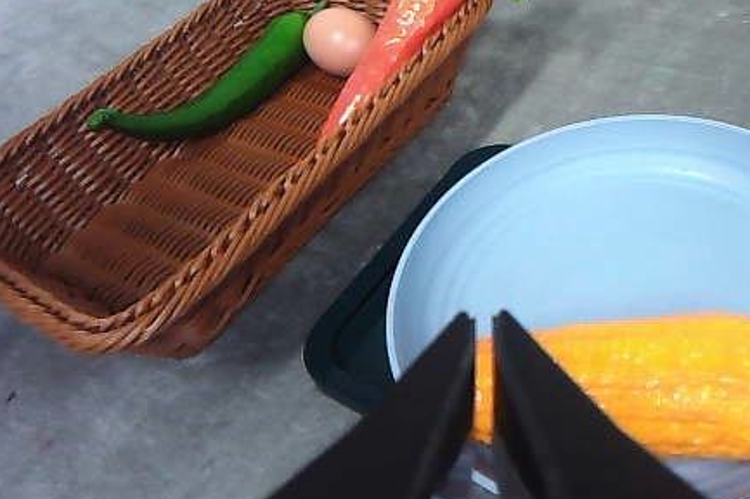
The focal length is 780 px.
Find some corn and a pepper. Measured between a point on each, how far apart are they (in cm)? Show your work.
Corn: pixel (657, 383), depth: about 25.4 cm
Pepper: pixel (215, 89), depth: about 47.2 cm
Offset in the image plane: about 24.4 cm
Depth offset = 47.2 - 25.4 = 21.8 cm
Straight-line distance = sqrt(offset in the image plane^2 + depth offset^2) = sqrt(24.4^2 + 21.8^2) = 32.7 cm
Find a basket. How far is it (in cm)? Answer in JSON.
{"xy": [174, 203], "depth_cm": 44.3}
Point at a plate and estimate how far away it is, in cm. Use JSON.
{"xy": [657, 220], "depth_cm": 36.0}
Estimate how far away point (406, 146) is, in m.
0.457
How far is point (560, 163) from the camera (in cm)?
38.3
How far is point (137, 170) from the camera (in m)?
0.465
